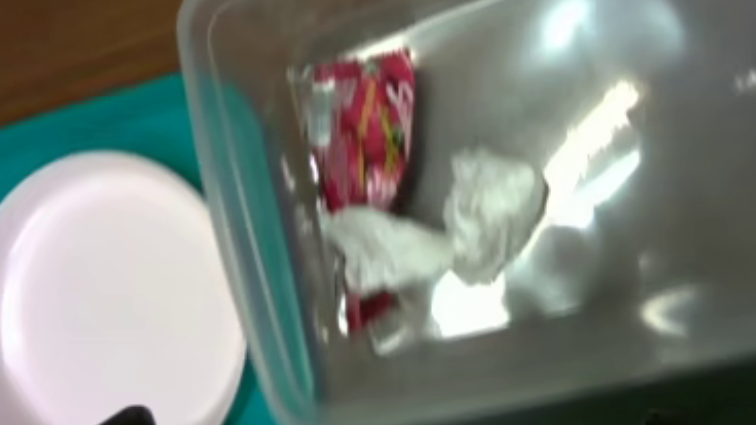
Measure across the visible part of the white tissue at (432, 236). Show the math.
Physical size ≈ 9.6 cm
Edge pixels: (345, 280), (542, 183)
Size in pixels = √((542 - 345)² + (280 - 183)²) = 220 px
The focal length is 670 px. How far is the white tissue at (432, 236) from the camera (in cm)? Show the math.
Depth = focal length × physical size / size in pixels = 670 × 9.6 / 220 = 29.2 cm
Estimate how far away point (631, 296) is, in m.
0.310
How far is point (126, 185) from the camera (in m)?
0.372
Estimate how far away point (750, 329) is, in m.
0.214
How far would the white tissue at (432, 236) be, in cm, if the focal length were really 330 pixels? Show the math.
Depth = focal length × physical size / size in pixels = 330 × 9.6 / 220 = 14.4 cm
